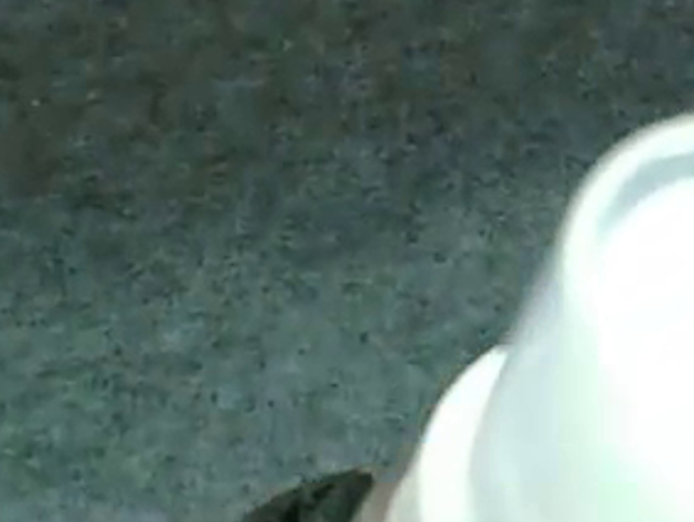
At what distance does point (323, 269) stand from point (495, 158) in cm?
4.9

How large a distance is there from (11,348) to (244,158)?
0.06 m

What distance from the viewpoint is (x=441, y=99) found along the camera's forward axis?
265 mm

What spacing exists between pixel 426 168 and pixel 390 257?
2.6 centimetres

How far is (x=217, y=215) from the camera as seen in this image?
0.25m

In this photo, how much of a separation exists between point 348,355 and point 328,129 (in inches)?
2.39

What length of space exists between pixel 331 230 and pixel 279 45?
5.7 cm

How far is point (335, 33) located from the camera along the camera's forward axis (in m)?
0.28

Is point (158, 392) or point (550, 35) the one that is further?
point (550, 35)

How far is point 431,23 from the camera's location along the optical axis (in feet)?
0.92

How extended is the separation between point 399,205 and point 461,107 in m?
0.03

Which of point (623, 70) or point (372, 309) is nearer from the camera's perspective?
point (372, 309)

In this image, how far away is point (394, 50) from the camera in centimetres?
27.5

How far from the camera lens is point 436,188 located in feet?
0.82

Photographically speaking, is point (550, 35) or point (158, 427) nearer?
point (158, 427)

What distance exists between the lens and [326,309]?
235mm

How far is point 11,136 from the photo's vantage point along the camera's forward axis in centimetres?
26.7

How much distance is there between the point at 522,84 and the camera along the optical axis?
26.6cm

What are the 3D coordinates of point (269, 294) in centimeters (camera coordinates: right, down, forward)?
(-1.6, 0.7, 23.8)

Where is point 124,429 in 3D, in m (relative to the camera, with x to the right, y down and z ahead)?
(-0.042, 0.033, 0.222)

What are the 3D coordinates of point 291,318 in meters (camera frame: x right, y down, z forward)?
(-0.011, 0.012, 0.234)
